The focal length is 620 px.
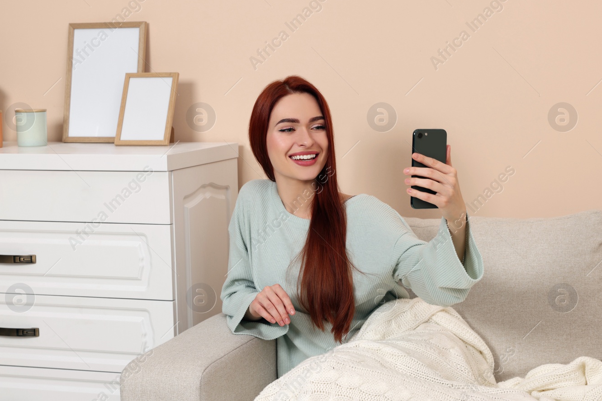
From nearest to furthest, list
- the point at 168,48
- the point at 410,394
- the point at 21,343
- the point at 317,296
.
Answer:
the point at 410,394
the point at 317,296
the point at 21,343
the point at 168,48

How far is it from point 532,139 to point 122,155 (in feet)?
3.72

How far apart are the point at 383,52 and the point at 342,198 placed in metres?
0.58

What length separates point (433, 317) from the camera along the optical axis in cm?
142

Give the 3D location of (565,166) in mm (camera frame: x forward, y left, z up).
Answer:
(1781, -752, 97)

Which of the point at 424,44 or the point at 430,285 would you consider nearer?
the point at 430,285

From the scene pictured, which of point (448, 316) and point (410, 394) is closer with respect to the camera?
point (410, 394)

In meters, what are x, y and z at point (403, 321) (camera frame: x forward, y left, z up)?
(1.39, -0.23, -0.27)

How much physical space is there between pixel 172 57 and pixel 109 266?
0.77 metres

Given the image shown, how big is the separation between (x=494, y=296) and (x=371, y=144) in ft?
2.09

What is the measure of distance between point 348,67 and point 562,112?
625 millimetres

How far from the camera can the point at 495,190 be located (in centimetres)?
183

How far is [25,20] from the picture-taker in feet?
6.91

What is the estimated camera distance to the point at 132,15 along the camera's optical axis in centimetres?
203

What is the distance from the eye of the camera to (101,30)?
2032 mm

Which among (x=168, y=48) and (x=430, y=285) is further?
(x=168, y=48)

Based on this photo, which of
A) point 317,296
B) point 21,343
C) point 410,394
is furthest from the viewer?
point 21,343

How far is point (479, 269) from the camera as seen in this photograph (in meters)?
1.18

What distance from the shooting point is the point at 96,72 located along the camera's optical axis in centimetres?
202

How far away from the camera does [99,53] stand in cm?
203

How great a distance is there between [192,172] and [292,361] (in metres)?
0.57

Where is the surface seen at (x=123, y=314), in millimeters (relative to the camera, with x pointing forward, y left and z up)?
(1607, 463, -296)

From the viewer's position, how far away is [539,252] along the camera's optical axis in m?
1.46
